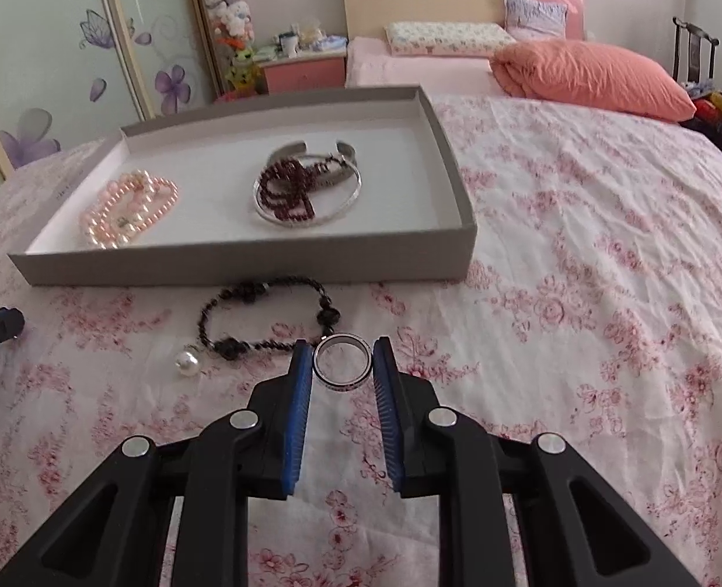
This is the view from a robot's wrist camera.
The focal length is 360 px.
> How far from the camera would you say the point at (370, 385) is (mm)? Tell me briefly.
I'd estimate 147 millimeters.
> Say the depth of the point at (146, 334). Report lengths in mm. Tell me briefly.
Approximately 169 millimeters.
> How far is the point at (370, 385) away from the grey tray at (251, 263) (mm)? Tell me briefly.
81 millimeters
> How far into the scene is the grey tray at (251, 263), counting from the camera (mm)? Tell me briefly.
Somewhere near 170 millimeters.
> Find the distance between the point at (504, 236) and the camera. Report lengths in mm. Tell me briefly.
It's roughly 199 millimeters from the lens.
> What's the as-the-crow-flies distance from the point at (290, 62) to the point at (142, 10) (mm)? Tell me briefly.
Best guess: 833 millimeters.
